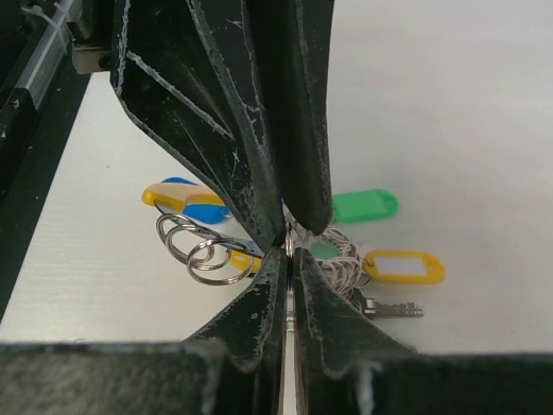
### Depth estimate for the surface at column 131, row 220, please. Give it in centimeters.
27.6 cm

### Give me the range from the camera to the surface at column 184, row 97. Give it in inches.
6.1 in

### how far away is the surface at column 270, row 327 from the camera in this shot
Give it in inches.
3.3 in

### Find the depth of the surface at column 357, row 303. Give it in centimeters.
24.6 cm

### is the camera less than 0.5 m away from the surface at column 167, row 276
Yes

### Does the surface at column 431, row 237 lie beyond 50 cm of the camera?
No

